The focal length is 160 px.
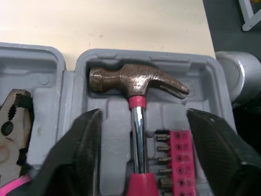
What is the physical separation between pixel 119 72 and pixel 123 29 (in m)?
0.059

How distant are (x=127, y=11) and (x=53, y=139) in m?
0.137

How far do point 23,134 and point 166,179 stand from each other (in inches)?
3.90

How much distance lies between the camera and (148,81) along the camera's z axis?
0.119 meters

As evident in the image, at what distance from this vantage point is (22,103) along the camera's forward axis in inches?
4.13

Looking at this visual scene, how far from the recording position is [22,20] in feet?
0.472

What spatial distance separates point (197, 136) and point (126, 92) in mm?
56

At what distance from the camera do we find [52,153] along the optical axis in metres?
0.063

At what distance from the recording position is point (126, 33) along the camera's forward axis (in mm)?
155

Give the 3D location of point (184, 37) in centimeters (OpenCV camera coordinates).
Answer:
(5.4, -6.2, 16.3)

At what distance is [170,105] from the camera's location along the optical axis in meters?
0.120

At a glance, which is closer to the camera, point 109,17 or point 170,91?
point 170,91

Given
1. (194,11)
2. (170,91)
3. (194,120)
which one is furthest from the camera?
(194,11)

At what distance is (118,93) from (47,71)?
0.058 m

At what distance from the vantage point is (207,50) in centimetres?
16.1

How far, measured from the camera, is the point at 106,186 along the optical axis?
0.100 m

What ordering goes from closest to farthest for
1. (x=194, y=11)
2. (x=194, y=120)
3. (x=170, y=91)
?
(x=194, y=120), (x=170, y=91), (x=194, y=11)

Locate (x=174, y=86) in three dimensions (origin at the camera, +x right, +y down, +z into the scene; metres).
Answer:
(0.031, -0.008, 0.118)

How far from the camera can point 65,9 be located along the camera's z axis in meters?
0.154

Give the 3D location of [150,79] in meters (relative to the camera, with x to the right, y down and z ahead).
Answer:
(0.014, -0.014, 0.119)

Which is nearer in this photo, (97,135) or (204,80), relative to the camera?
(97,135)

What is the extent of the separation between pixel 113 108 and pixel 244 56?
0.210 m

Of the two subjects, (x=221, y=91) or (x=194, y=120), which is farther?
(x=221, y=91)
